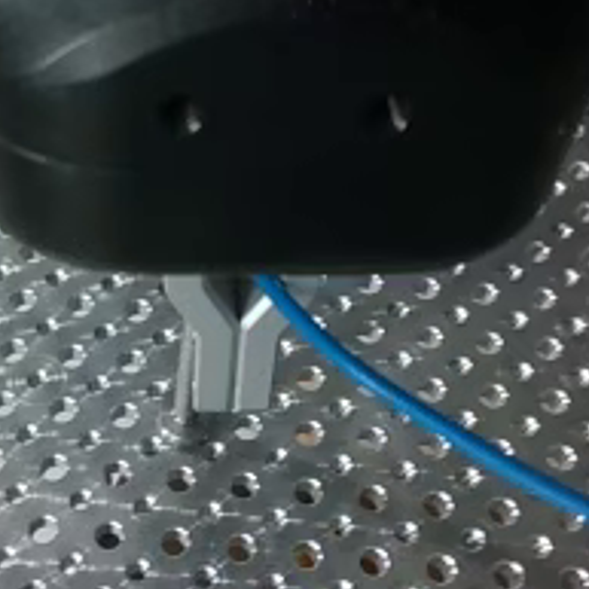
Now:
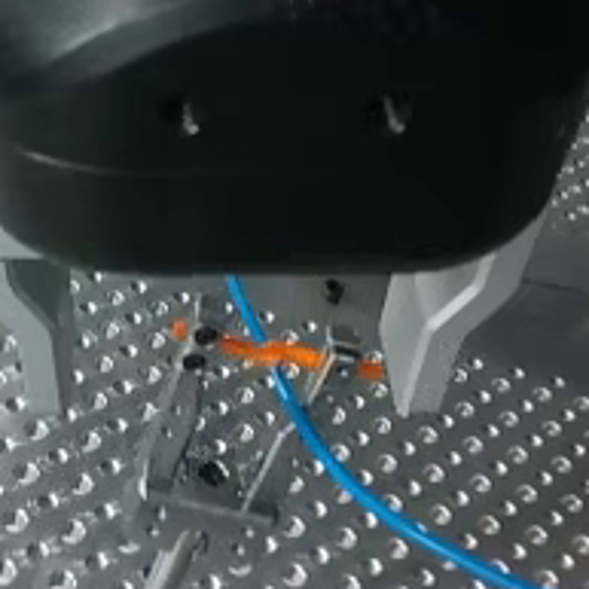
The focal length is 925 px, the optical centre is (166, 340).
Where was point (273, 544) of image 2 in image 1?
hidden
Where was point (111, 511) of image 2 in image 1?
hidden
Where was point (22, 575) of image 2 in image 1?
[99, 307]
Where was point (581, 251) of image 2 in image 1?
out of view
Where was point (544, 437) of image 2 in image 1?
out of view
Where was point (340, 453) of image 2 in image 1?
hidden
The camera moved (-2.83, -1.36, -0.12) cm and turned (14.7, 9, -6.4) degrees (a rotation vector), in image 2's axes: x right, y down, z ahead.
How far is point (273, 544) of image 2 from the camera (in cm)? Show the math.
In image 1: hidden, so can't triangulate
Depth by eye ≈ 33.8 cm
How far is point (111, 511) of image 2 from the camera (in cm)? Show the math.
In image 1: hidden, so can't triangulate
Depth by eye ≈ 33.2 cm
